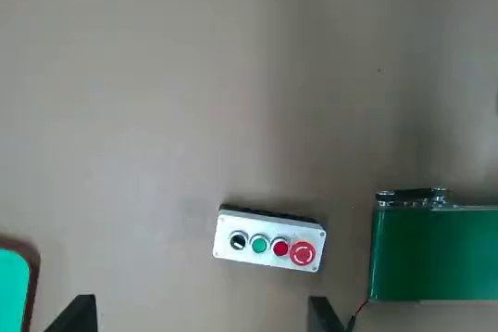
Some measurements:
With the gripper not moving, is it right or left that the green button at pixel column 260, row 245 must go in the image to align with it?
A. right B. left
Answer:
B
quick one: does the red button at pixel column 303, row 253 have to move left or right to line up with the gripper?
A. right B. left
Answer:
B
